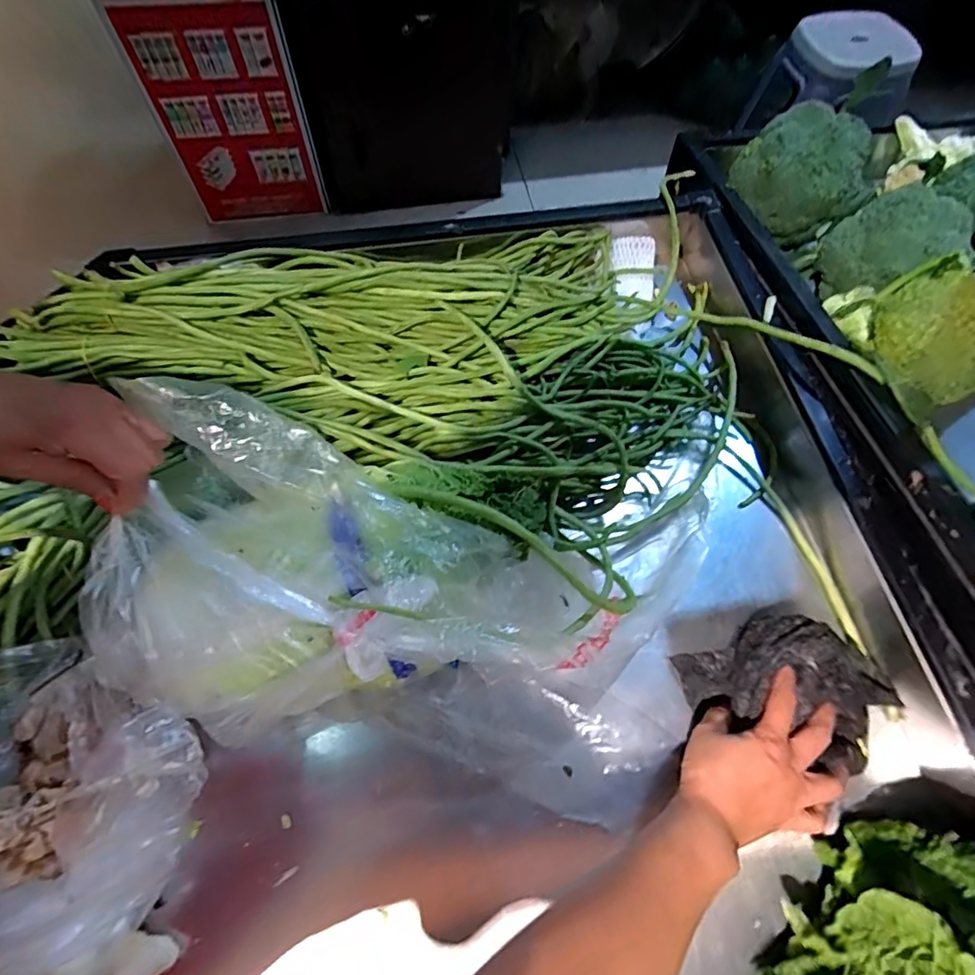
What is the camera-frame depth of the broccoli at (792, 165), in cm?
60.6
